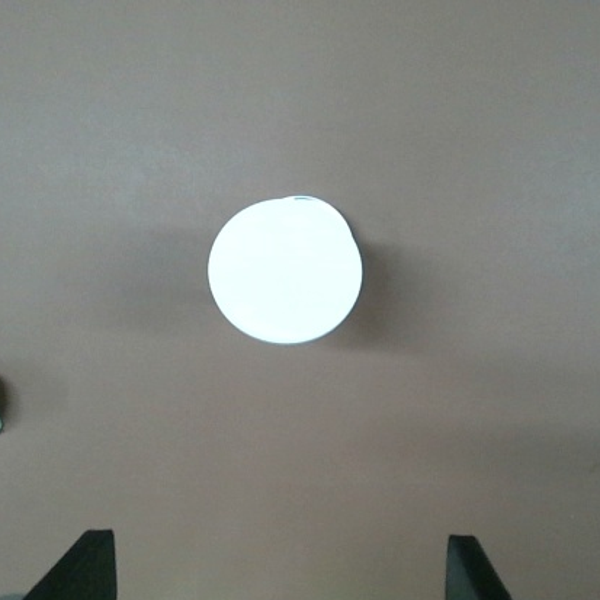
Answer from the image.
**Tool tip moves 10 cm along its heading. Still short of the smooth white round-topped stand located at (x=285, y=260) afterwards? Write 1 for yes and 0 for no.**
1

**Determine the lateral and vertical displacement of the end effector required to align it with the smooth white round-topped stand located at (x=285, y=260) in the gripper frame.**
left by 1.4 cm; up by 10.9 cm

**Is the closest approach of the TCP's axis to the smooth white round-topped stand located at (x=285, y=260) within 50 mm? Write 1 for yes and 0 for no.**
0

